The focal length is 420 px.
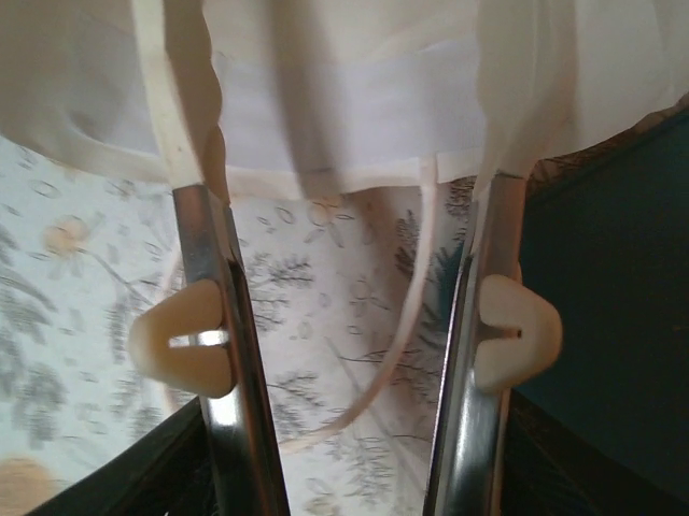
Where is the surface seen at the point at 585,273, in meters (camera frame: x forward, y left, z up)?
(0.186, -0.107, -0.005)

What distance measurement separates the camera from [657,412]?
19.0 cm

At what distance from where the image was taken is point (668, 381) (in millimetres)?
191

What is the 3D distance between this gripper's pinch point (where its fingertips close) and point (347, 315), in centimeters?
8.5

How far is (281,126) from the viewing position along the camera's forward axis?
0.174 m

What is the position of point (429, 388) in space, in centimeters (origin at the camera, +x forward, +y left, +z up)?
(18.5, -3.7, -5.6)

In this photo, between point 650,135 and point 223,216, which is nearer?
point 223,216

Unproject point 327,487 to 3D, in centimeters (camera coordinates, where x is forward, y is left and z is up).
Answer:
(18.1, 0.8, -9.8)

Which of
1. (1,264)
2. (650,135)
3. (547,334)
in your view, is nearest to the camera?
(547,334)

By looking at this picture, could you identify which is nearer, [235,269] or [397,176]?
[235,269]

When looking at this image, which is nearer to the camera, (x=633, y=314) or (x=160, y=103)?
(x=160, y=103)

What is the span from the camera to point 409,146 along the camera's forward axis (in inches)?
7.06

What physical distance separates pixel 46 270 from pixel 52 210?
25mm

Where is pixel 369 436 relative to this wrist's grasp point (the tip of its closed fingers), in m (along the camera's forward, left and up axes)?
(0.086, -0.008, -0.044)

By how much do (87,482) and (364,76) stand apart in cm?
16.8

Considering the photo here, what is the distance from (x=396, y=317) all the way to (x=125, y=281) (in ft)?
0.375

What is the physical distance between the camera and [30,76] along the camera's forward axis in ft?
0.519

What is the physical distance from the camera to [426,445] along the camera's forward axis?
0.185 meters

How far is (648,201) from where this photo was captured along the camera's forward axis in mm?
189

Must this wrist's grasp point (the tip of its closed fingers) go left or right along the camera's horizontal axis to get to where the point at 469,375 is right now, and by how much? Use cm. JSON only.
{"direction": "right", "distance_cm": 1.9}

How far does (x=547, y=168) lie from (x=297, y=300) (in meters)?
0.127

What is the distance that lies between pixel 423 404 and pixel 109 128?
173 millimetres

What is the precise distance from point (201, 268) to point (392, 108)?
0.131 meters

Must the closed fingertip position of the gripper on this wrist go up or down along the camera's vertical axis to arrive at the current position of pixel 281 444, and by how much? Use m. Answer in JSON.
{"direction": "down", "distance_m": 0.046}

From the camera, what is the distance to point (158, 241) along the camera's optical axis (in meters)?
0.172

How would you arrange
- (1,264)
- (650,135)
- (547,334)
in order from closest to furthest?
(547,334)
(1,264)
(650,135)

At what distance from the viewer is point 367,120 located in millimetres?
178
